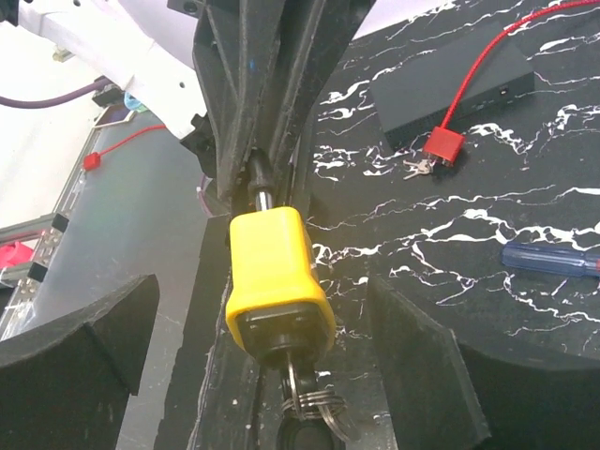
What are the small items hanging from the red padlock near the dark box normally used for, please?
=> They are normally used to open a lock.
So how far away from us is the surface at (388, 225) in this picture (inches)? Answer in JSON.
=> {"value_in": 17.5}
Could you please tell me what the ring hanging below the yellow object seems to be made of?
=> Shiny metal
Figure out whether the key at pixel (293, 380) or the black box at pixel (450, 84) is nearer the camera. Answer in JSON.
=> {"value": "key"}
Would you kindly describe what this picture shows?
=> A black robotic gripper is at a yellow and black object with a metal ring below it, over a dark surface with white veins where a dark box, a red padlock with keys and a blue-handled tool also lie.
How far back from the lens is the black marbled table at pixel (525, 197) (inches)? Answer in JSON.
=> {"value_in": 15.5}
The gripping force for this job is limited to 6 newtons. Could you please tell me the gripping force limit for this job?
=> The gripping force limit is 6 newtons.
